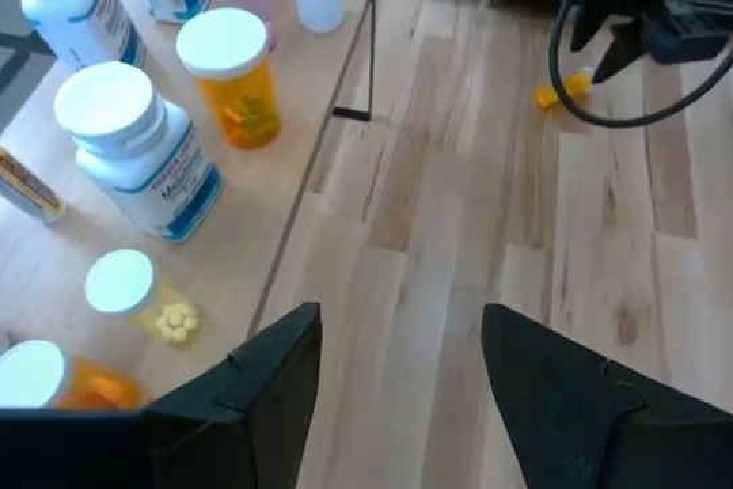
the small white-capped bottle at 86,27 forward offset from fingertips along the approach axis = 18.7 centimetres
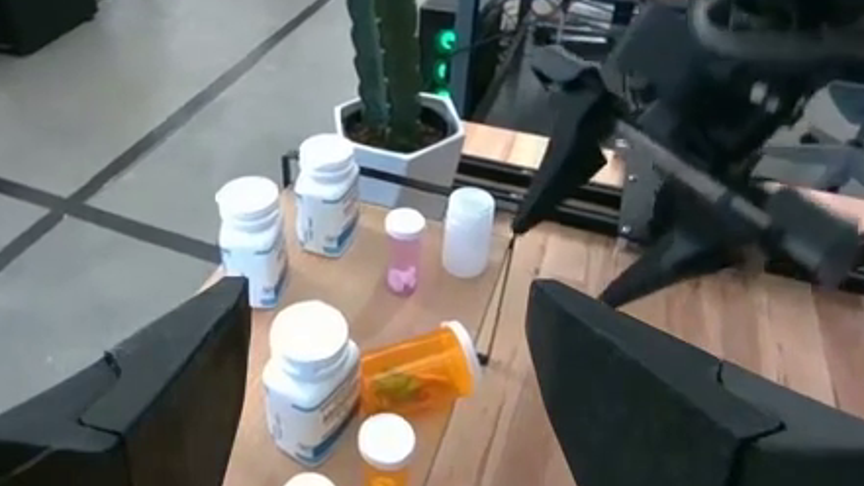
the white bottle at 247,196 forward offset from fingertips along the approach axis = 29.5 centimetres
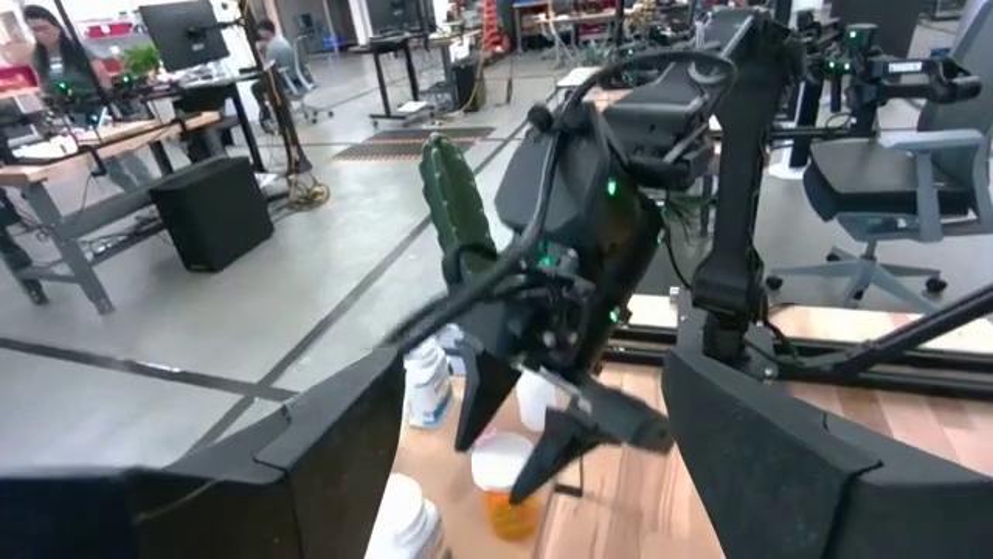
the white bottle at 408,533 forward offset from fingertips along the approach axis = 12.7 centimetres
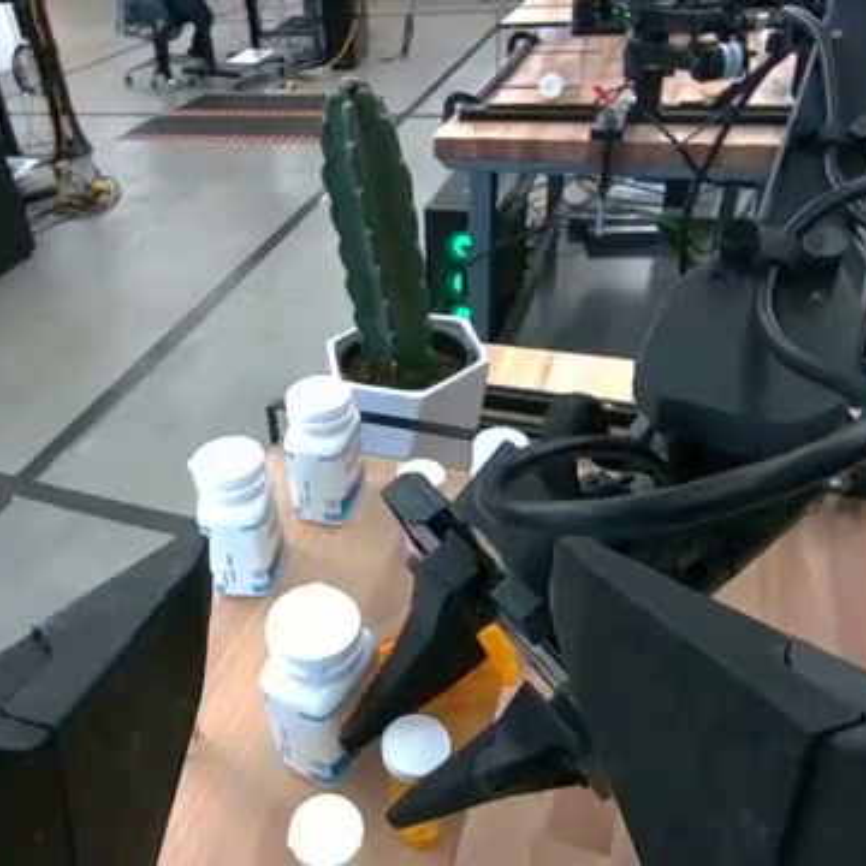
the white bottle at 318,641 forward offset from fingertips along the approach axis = 17.3 centimetres
